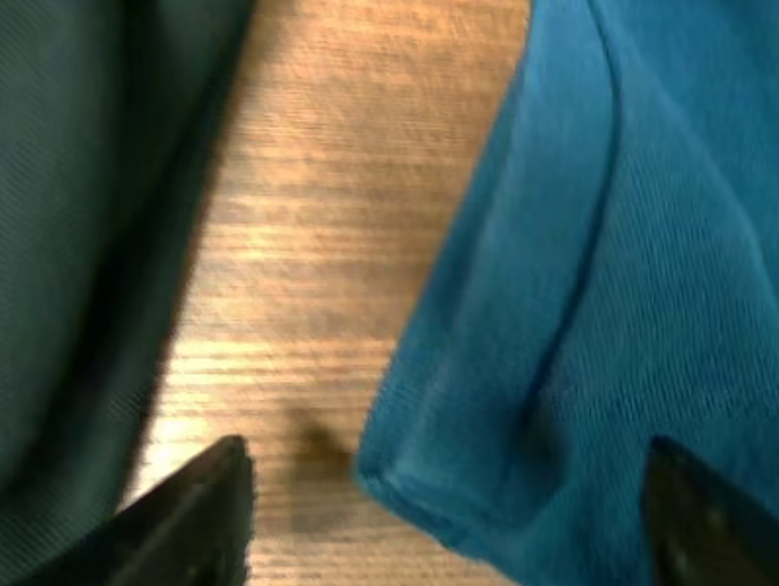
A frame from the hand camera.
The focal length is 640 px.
(1) The dark garment seen at (36, 6): left or right of the hand?
a: left
b: right
Solution: a: left
(2) How much approach distance remains between the fingertips and the dark garment seen at (36, 6)?
a: 2.8 cm
b: 1.7 cm
Solution: b: 1.7 cm
